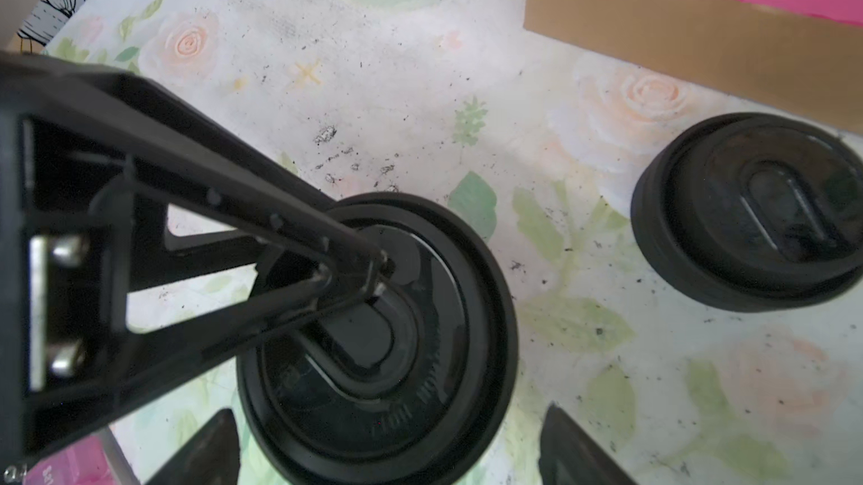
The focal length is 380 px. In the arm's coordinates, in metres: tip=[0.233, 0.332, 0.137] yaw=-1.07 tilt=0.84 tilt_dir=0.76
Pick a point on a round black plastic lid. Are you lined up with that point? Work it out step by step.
Round black plastic lid: pixel (448, 324)
Going straight down, the gripper lands at: (395, 421)
Error right in the picture ≈ 0.015 m
Error up in the picture ≈ 0.023 m
Picture right, in the arm's axes = (cos(yaw), sin(yaw)) = (cos(-1.07), sin(-1.07)) = (0.480, -0.877)
Picture up, in the arm's axes = (-sin(yaw), cos(yaw)) = (0.877, 0.480)
Move = error right * picture right + error up * picture up = 0.015 * (0.480, -0.877) + 0.023 * (0.877, 0.480) = (0.027, -0.002) m
Target = tip + move = (0.233, 0.332) + (0.027, -0.002) = (0.260, 0.330) m
Length of the move = sqrt(0.027^2 + (-0.002)^2) = 0.027 m
Lined up (within 0.02 m)? 0.027 >= 0.02, so no
